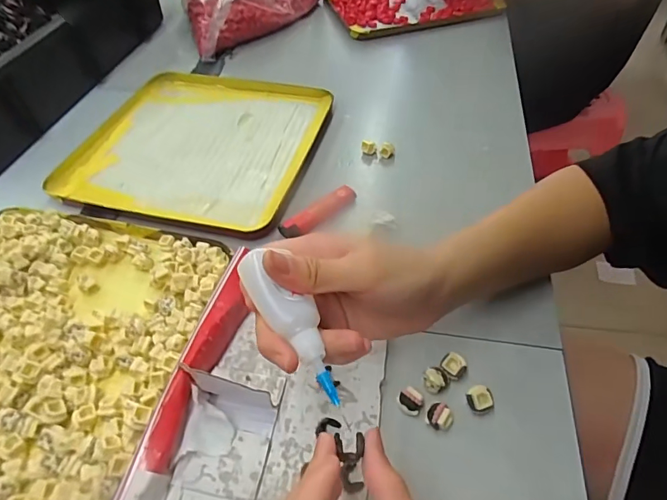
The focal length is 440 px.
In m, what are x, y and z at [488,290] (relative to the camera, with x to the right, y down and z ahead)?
(0.109, 0.029, 0.308)

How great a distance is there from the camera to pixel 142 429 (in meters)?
0.27

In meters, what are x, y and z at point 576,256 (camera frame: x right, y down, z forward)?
(0.183, 0.005, 0.330)

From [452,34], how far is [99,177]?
52.8cm

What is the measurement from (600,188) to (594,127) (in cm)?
76.8

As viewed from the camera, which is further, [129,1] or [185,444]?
[129,1]

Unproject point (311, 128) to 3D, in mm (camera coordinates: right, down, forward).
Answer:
(-24, -133, 476)

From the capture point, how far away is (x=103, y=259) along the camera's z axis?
0.37 metres

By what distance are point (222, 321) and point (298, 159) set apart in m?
0.20

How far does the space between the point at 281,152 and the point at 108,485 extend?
0.33m

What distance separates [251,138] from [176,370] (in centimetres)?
28.4

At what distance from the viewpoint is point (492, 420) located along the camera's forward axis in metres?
0.29

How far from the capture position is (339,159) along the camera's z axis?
0.46 m

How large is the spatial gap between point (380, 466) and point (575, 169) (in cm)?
27.5

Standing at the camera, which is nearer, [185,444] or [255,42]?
[185,444]

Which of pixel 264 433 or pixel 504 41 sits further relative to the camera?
pixel 504 41

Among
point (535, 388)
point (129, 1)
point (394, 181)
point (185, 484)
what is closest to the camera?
point (185, 484)

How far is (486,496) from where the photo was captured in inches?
10.48

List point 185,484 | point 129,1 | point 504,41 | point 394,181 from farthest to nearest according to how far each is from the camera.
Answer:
point 504,41
point 129,1
point 394,181
point 185,484

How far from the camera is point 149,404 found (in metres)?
0.28

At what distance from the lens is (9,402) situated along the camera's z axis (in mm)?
288

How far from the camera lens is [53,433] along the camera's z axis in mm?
272

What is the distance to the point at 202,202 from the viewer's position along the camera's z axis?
1.364 feet
